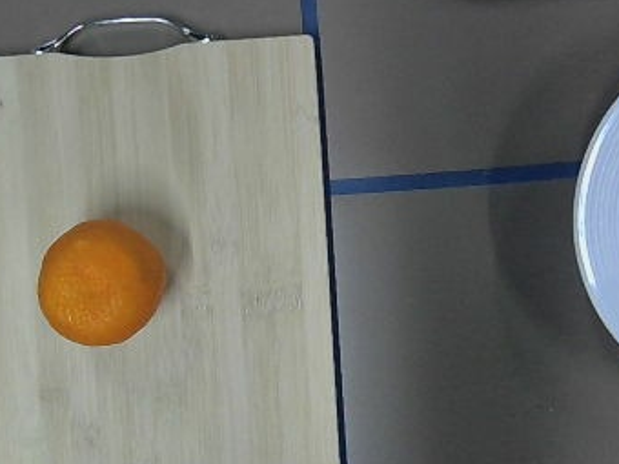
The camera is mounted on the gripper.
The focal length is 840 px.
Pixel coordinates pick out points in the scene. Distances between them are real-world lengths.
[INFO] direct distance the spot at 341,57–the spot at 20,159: 213 millimetres
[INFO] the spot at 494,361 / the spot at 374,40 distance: 214 millimetres
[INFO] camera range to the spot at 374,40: 524 millimetres
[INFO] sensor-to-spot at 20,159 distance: 530 millimetres
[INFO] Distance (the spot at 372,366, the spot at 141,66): 239 millimetres
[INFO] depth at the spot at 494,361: 536 millimetres
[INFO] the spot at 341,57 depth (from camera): 526 millimetres
